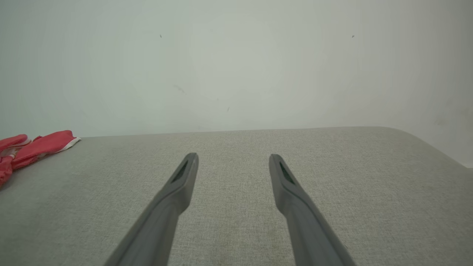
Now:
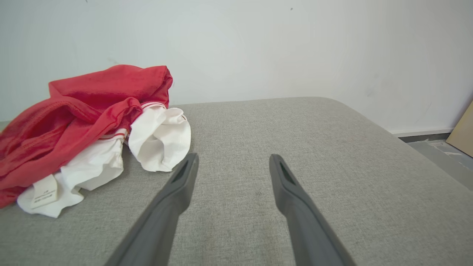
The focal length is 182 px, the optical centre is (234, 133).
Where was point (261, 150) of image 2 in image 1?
[337, 194]
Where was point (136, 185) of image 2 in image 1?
[214, 221]
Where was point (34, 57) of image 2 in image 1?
[113, 82]
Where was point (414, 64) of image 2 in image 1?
out of view
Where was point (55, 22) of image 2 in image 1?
[132, 53]
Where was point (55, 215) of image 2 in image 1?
hidden
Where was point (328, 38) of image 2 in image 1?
[393, 63]
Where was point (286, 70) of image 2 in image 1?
[343, 95]
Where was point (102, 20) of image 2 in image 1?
[171, 52]
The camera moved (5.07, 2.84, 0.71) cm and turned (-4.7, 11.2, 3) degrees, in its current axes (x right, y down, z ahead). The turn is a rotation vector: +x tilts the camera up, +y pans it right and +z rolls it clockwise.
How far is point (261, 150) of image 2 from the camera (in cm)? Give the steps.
Same point in image 1: (337, 194)
Lens distortion: small
With the camera's turn undone = (337, 194) rotated by (4.7, -11.2, -3) degrees = (295, 169)
Parallax in x = 295 − 261 = 34 px
Pixels from centre = 295 − 234 = 61 px
Depth = (focal length × move right − pixels from centre × move ahead) ÷ parallax = (182 × 5.07 − 61 × 0.71) ÷ 34 = (922.74 − 43.31) ÷ 34 = 879.43 ÷ 34 = 25.9 cm
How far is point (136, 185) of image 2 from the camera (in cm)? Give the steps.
Same point in image 1: (214, 221)
Lens distortion: small
With the camera's turn undone = (214, 221) rotated by (4.7, -11.2, -3) degrees = (183, 208)
Parallax in x = 183 − 136 = 47 px
Pixels from centre = 183 − 234 = -51 px
Depth = (focal length × move right − pixels from centre × move ahead) ÷ parallax = (182 × 5.07 − (-51) × 0.71) ÷ 47 = (922.74 − (-36.21)) ÷ 47 = 958.95 ÷ 47 = 20.4 cm
